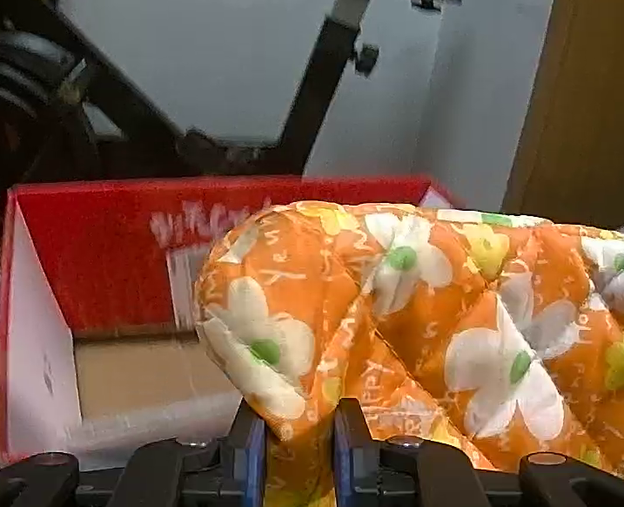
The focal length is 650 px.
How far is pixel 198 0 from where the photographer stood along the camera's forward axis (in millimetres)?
1274

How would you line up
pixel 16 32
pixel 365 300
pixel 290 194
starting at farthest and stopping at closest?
pixel 16 32 → pixel 290 194 → pixel 365 300

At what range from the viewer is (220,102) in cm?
137.9

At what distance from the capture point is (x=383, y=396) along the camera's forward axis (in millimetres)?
166

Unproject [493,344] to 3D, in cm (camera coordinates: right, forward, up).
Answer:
(5.2, 18.0, -2.6)

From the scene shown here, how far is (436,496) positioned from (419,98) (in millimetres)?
1404

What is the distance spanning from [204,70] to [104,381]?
1042 mm

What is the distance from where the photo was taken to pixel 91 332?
0.44m

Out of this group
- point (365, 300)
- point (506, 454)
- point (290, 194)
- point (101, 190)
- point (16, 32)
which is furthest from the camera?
point (16, 32)

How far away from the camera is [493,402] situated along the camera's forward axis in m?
0.18

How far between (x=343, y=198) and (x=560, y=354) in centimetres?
28.8

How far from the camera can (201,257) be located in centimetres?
44.7

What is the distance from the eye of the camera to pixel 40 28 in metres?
1.00

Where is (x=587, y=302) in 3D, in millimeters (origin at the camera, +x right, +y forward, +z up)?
(87, 193, -16)

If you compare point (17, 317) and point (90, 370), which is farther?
point (90, 370)

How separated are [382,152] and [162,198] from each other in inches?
43.62

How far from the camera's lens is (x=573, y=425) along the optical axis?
0.635 ft

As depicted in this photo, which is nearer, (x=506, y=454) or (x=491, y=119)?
(x=506, y=454)

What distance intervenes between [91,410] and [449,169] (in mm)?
1004

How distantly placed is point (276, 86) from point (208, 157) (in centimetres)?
49.2

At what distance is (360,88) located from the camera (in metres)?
1.40

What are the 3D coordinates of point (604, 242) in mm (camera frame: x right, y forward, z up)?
(95, 197, 4)

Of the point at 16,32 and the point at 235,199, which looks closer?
the point at 235,199
